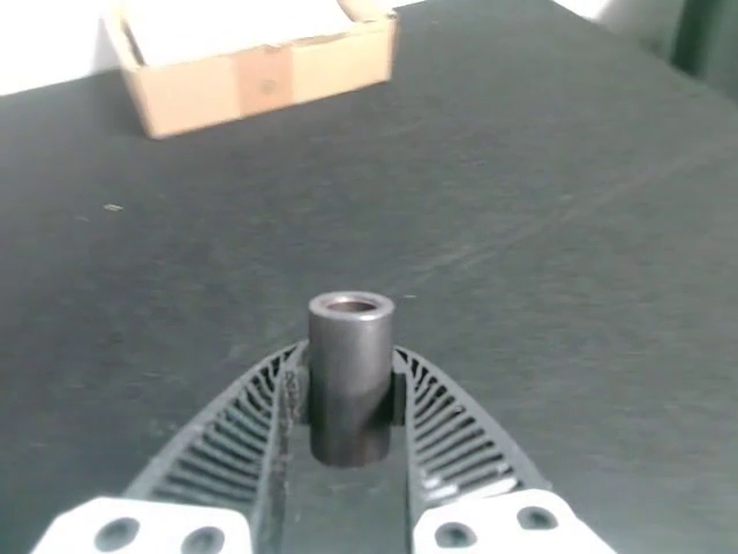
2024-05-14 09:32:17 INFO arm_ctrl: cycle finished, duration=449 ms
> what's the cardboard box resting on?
a dark, flat surface
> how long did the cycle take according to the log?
449 ms
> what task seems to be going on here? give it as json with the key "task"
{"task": "gripping a metal tube"}
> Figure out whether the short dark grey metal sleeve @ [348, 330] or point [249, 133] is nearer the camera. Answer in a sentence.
The short dark grey metal sleeve @ [348, 330] is the nearer one.
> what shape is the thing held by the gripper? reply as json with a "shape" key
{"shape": "hollow cylinder"}
